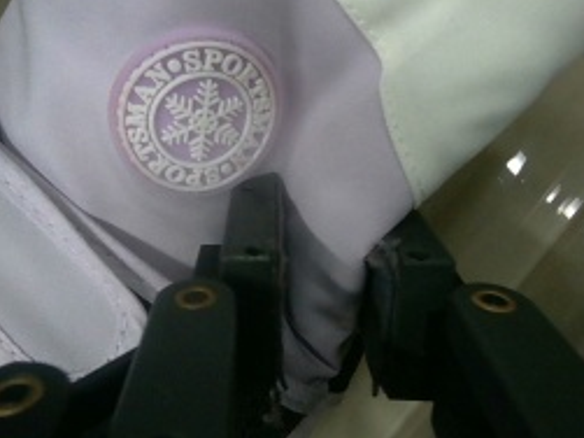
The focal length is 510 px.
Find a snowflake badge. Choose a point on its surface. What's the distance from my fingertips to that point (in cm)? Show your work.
Where the fingertips would meet: pixel (304, 227), depth ≈ 11.2 cm
Snowflake badge: pixel (201, 126), depth ≈ 8.5 cm
Forward = object depth - fingertip depth = 8.5 - 11.2 = -2.7 cm
Right of the fingertips ≈ -1.9 cm
Down from the fingertips ≈ -1.8 cm
Straight-line distance = sqrt(forward^2 + right^2 + down^2) = sqrt((-2.7)^2 + (-1.9)^2 + (-1.8)^2) = 3.8 cm
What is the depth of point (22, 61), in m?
0.09
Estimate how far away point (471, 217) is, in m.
0.16
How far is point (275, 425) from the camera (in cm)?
8.2
